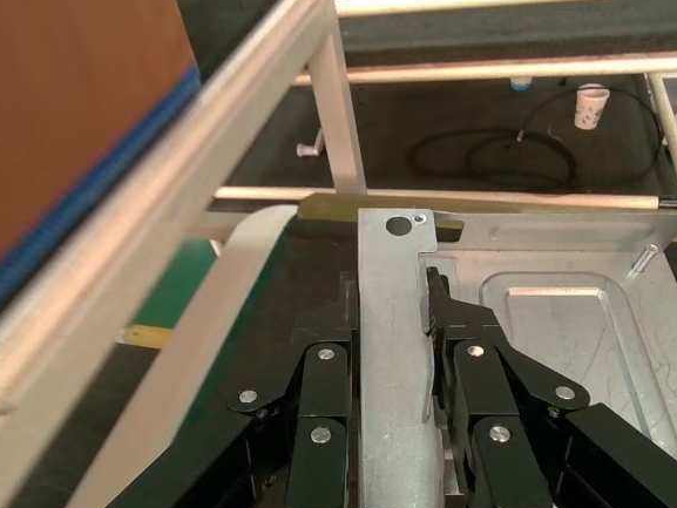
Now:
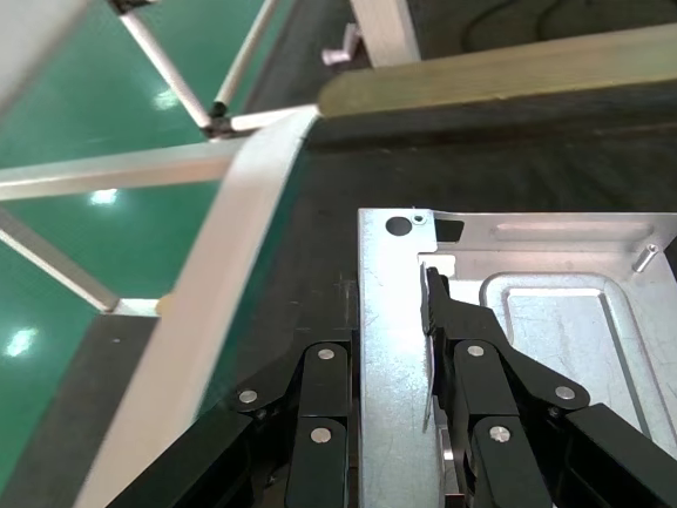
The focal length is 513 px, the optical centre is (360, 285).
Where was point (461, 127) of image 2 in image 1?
hidden
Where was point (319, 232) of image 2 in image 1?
[290, 285]
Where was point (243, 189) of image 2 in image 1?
[239, 252]
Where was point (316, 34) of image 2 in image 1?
[293, 129]
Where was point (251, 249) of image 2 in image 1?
[243, 290]
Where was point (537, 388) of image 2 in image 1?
on the gripper
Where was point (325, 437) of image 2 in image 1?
on the gripper
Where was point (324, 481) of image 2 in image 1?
on the gripper
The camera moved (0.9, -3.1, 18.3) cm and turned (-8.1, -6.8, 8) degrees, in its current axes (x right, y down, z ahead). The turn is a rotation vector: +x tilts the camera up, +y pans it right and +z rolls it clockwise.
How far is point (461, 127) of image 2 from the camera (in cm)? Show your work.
Match in image 1: hidden, so can't triangulate
Depth by eye ≈ 26.2 cm
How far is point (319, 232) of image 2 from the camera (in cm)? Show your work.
Match in image 1: (290, 285)
Lens distortion: small
Corrected for the turn = (290, 285) rotated by (8.1, 6.8, -8) degrees = (346, 218)
Shift in x = 346 − 319 = 27 px
Pixels from centre = 346 − 360 = -14 px
Depth = (focal length × move right − pixels from centre × move ahead) ÷ shift = (513 × 0.9 − (-14) × 18.3) ÷ 27 = (461.7 − (-256.2)) ÷ 27 = 717.9 ÷ 27 = 26.6 cm
